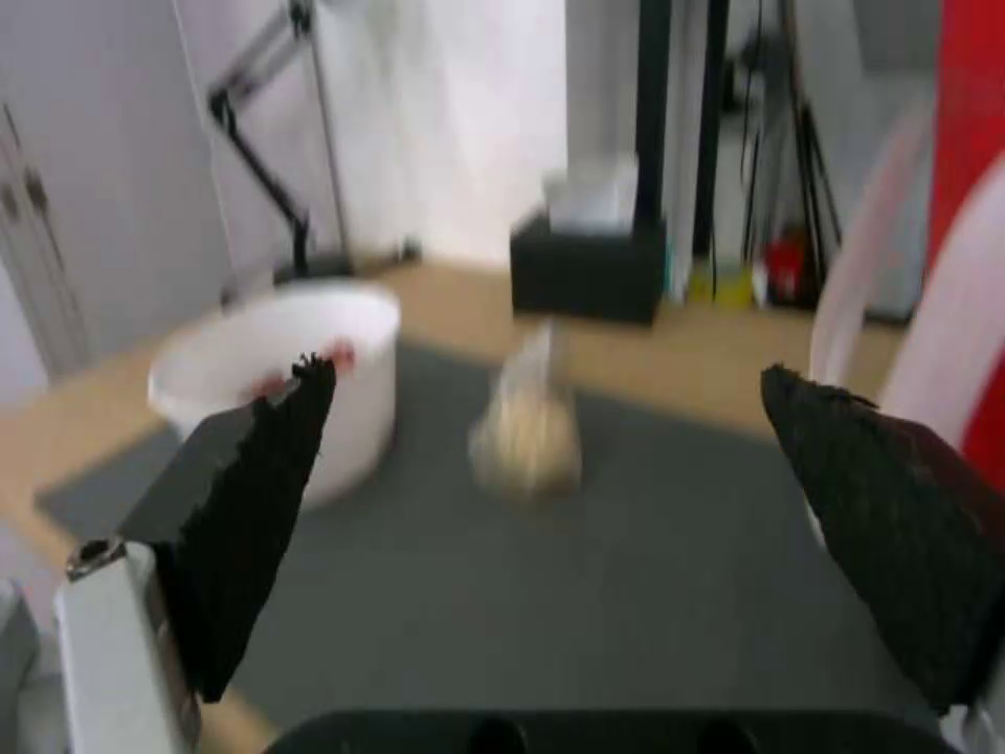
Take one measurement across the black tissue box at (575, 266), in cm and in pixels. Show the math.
Actual size ~ 21.3 cm
Edges: (510, 261), (664, 274)
Apparent size = sqrt((664 - 510)**2 + (274 - 261)**2) = 155 px
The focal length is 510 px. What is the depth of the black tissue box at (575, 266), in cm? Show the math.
Distance from the camera = focal length * actual size / apparent size = 510 * 21.3 / 155 = 70.1 cm
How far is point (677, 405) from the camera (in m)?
0.534
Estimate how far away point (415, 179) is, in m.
0.959
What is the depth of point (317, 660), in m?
0.343
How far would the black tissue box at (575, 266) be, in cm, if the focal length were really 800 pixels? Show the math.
Distance from the camera = focal length * actual size / apparent size = 800 * 21.3 / 155 = 109.9 cm
